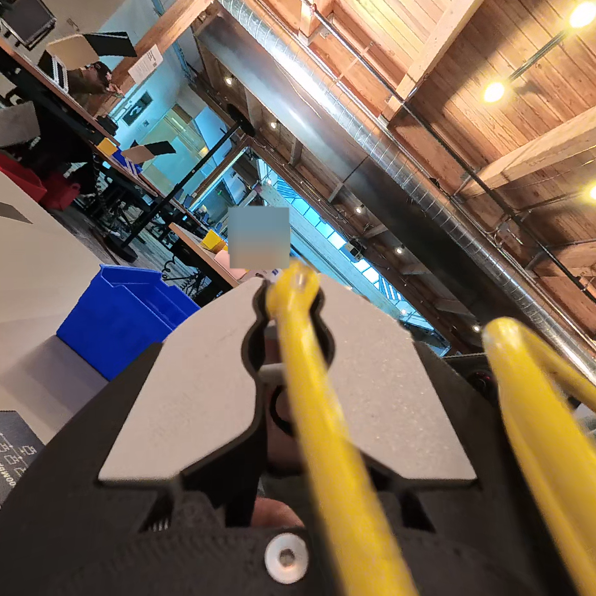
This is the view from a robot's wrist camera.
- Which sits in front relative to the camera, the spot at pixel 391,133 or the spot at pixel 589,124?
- the spot at pixel 589,124
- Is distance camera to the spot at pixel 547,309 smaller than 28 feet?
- yes
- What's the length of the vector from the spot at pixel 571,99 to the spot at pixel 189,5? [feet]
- approx. 13 feet
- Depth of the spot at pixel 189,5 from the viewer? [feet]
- approx. 13 feet
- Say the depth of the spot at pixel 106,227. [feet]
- approx. 14 feet
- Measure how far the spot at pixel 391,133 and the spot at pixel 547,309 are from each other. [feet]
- approx. 9 feet
